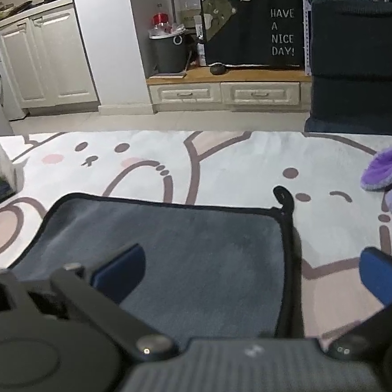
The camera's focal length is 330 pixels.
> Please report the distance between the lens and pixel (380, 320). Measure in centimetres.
6.0 centimetres.
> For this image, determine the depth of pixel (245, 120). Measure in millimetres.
1990 millimetres.
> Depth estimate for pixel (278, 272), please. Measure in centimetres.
28.5 centimetres.
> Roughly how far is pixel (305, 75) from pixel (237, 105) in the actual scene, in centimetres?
47.6 centimetres.
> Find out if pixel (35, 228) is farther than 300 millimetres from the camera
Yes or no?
Yes.
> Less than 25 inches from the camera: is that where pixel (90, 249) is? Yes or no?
Yes.
